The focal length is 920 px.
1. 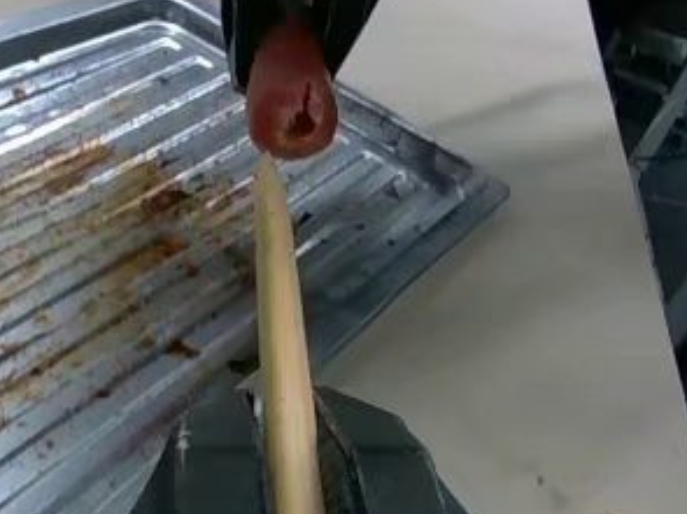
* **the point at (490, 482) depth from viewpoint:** 0.191 meters
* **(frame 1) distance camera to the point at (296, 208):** 0.255 meters
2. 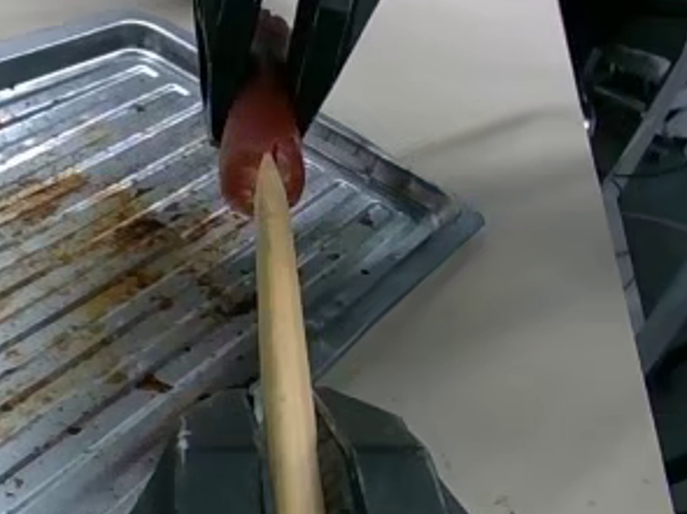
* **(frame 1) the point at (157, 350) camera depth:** 0.189 meters
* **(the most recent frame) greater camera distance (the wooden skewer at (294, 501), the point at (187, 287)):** the point at (187, 287)
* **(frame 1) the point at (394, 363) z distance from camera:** 0.214 meters
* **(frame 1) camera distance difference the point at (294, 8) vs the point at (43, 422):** 0.035 meters
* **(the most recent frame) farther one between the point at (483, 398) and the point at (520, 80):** the point at (520, 80)
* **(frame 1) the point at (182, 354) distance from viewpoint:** 0.190 meters
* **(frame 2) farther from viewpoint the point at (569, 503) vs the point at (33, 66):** the point at (33, 66)
